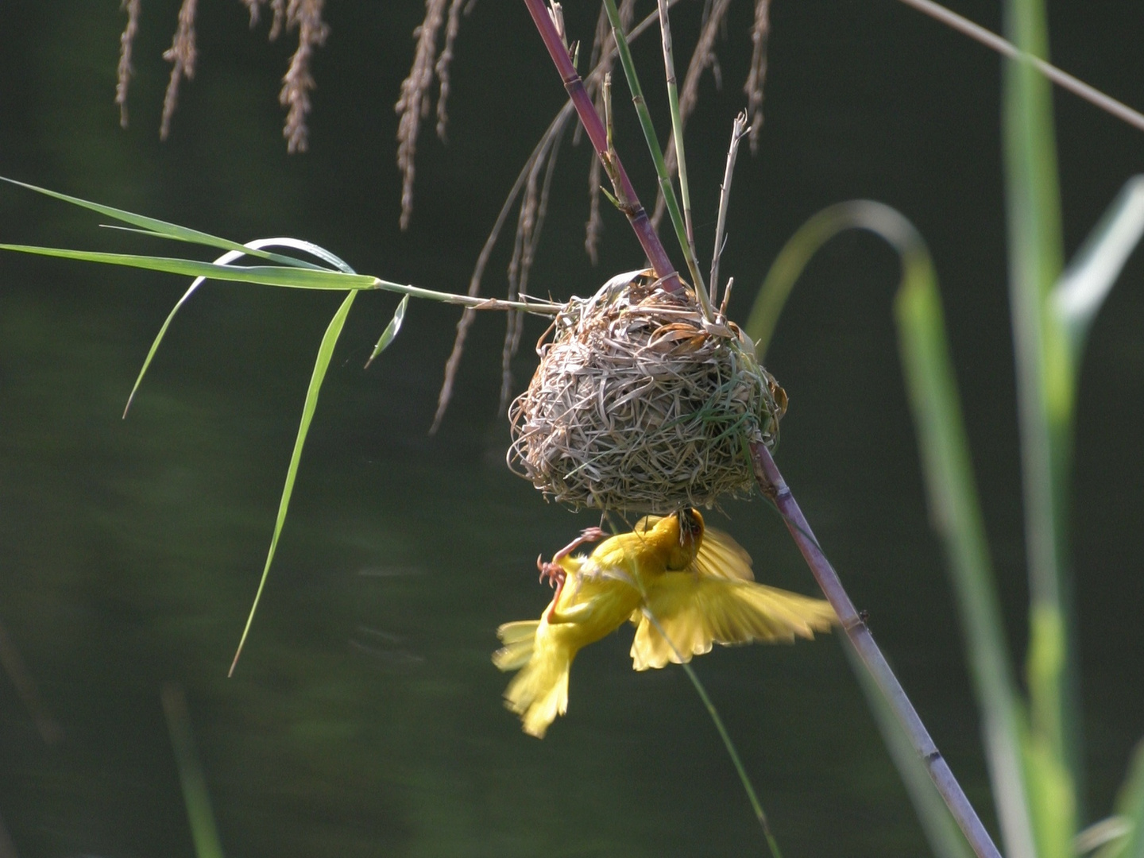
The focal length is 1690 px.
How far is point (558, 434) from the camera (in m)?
0.819
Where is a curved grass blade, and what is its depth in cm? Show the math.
Location: (295, 457)
Endpoints: (233, 673), (350, 291)
Size in the image = sqrt((350 - 233)^2 + (673 - 291)^2) = 400 px
Physical size: about 17.3 cm
Distance = focal length * physical size / size in the image = 1690 * 17.3 / 400 = 73.1 cm
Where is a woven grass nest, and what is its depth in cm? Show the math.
Location: (643, 404)
Endpoints: (510, 418), (780, 390)
Size in the image = sqrt((780 - 510)^2 + (418 - 390)^2) = 271 px
Physical size: about 13.0 cm
Distance = focal length * physical size / size in the image = 1690 * 13.0 / 271 = 81.1 cm
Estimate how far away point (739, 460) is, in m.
0.819
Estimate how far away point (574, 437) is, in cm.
81.5
